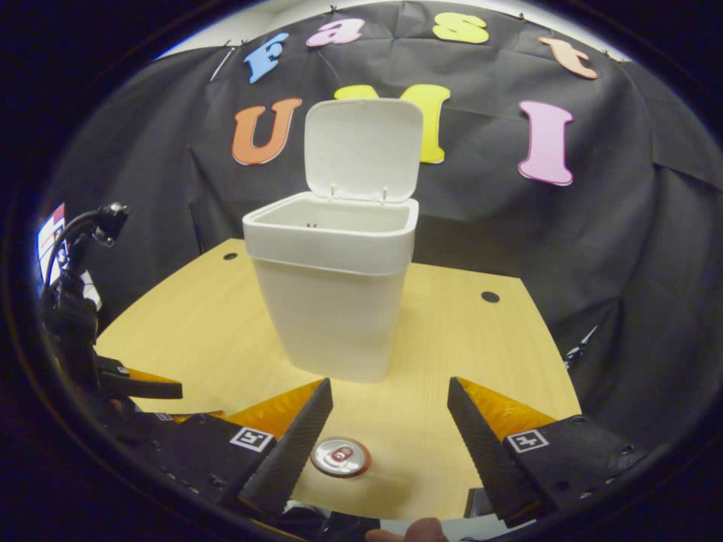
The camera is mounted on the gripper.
Relative to the camera, the spot at pixel (481,419) sits at a depth of 8.0 cm.
The estimated depth of the spot at pixel (229,218) from the camera is 89.9 cm.
Seen from the camera, the spot at pixel (291,174) lies at a depth of 73.5 cm.
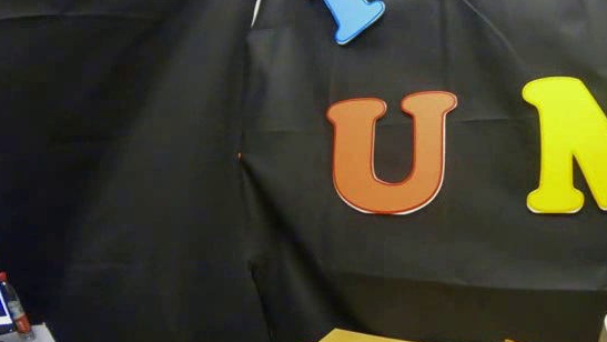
Relative to the camera, the spot at pixel (256,204) sits at a depth of 85.2 cm.
The estimated depth of the spot at pixel (445,234) from the camera is 61.1 cm.
Seen from the camera, the spot at pixel (522,187) lies at a depth of 52.8 cm.
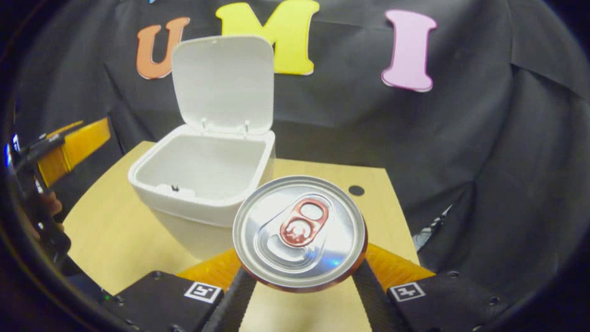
Relative to the camera, the spot at pixel (285,282) sits at a depth of 8.8 cm.
The estimated depth of the spot at pixel (172,33) from the camera is 50.0 cm.
Seen from the camera, the spot at pixel (318,286) lies at a depth of 8.6 cm.
